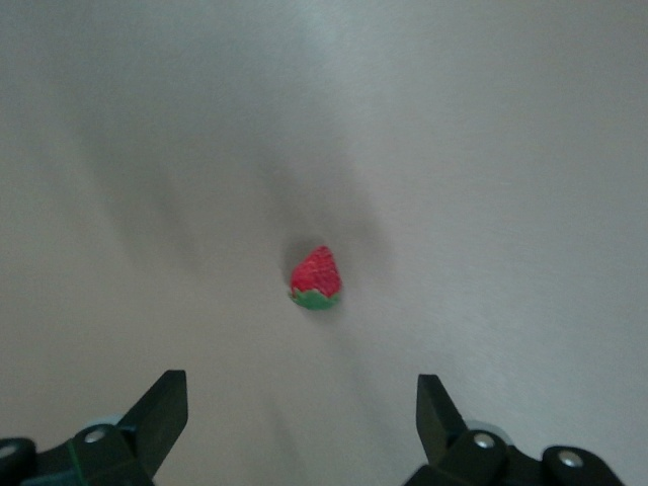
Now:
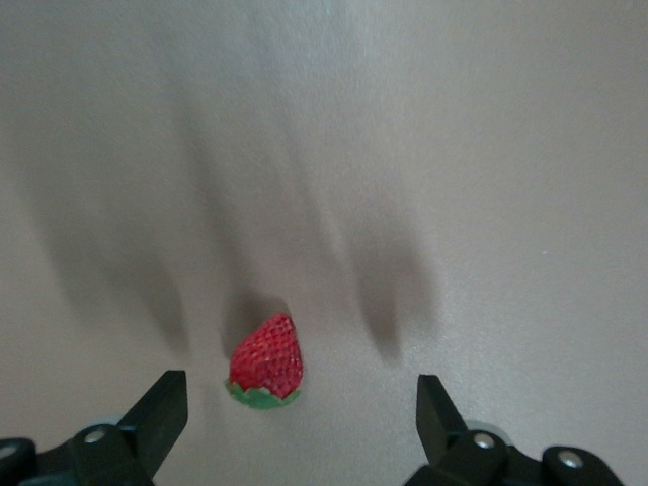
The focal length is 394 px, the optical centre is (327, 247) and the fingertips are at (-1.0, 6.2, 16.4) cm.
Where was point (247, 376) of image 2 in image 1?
[303, 282]
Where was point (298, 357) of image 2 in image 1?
[335, 272]
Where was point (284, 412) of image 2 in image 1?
[328, 318]
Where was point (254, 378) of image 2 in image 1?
[308, 283]
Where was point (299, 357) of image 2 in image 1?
[336, 272]
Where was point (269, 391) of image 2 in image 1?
[319, 291]
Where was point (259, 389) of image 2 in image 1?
[312, 290]
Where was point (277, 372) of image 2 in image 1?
[323, 279]
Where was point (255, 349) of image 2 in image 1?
[307, 265]
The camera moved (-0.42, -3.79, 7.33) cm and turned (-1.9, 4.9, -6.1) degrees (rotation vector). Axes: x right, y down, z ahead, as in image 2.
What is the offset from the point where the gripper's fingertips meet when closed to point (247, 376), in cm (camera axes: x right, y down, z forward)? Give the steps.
Match in image 1: (303, 282)
Lens distortion: small
Without the rotation = (303, 282) rotated by (1.9, -4.9, 6.1) degrees = (266, 265)
Disparity in y = 265 − 376 = -111 px
Pixels from centre = 265 − 247 = 18 px
Depth = (focal length × move down − pixels from centre × move ahead) / disparity = (394 × (-3.79) − 18 × 7.33) / (-111) = (-1493.26 − 131.94) / (-111) = -1625.2 / (-111) = 14.6 cm
Right of the camera = (x − centre x) × depth / focal length = (247 − 327) × 14.6 / 394 = -3.0 cm
Down from the camera = (y − centre y) × depth / focal length = (376 − 247) × 14.6 / 394 = 4.8 cm
Offset = (right, down, depth) − fingertips = (-3.0, 4.8, 14.6) − (-1.0, 6.2, 16.4) = (-2.0, -1.4, -1.8) cm
Would the fingertips close on that exact spot? maybe
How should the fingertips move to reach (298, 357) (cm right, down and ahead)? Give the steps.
Match in image 1: (335, 272)
Lens distortion: small
Without the rotation = (335, 272) rotated by (1.9, -4.9, 6.1) degrees = (299, 258)
Disparity in y = 258 − 357 = -99 px
Pixels from centre = 258 − 247 = 11 px
Depth = (focal length × move down − pixels from centre × move ahead) / disparity = (394 × (-3.79) − 11 × 7.33) / (-99) = (-1493.26 − 80.63) / (-99) = -1573.89 / (-99) = 15.9 cm
Right of the camera = (x − centre x) × depth / focal length = (298 − 327) × 15.9 / 394 = -1.2 cm
Down from the camera = (y − centre y) × depth / focal length = (357 − 247) × 15.9 / 394 = 4.4 cm
Offset = (right, down, depth) − fingertips = (-1.2, 4.4, 15.9) − (-1.0, 6.2, 16.4) = (-0.2, -1.8, -0.5) cm
Would the fingertips close on that exact spot? maybe
